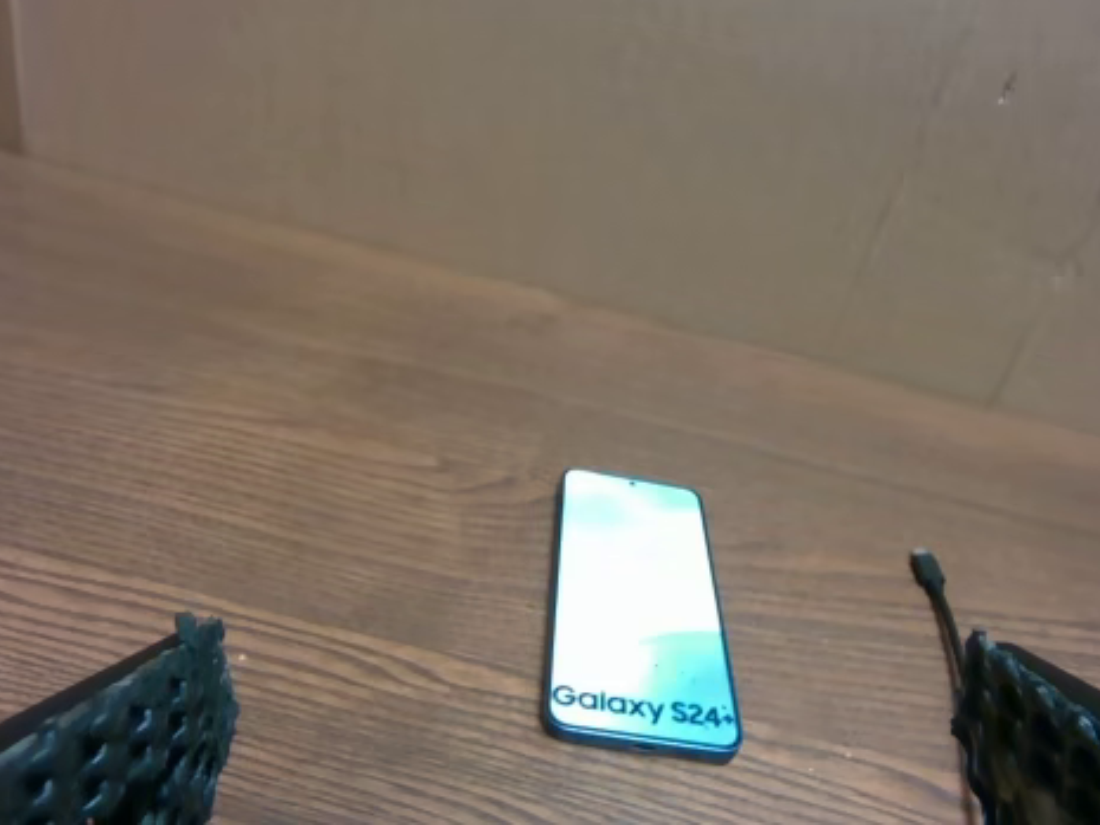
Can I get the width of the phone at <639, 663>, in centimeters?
about 7.5 cm
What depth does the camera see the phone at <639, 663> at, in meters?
about 0.306 m
